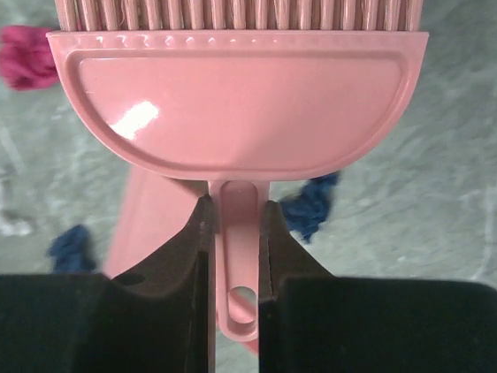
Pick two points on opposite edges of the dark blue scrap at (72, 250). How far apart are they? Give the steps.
Physical size ≈ 4.1 cm
Opposite edges: (49, 255), (89, 247)
Apparent size = sqrt((89 - 49)^2 + (255 - 247)^2) = 41 px
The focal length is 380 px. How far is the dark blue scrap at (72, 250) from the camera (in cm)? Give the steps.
Depth = focal length * physical size / apparent size = 380 * 4.1 / 41 = 38.0 cm
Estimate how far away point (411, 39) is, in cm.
10.2
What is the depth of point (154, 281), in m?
0.073
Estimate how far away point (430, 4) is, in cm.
24.1
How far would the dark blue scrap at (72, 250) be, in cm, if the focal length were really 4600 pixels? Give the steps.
Depth = focal length * physical size / apparent size = 4600 * 4.1 / 41 = 460.0 cm
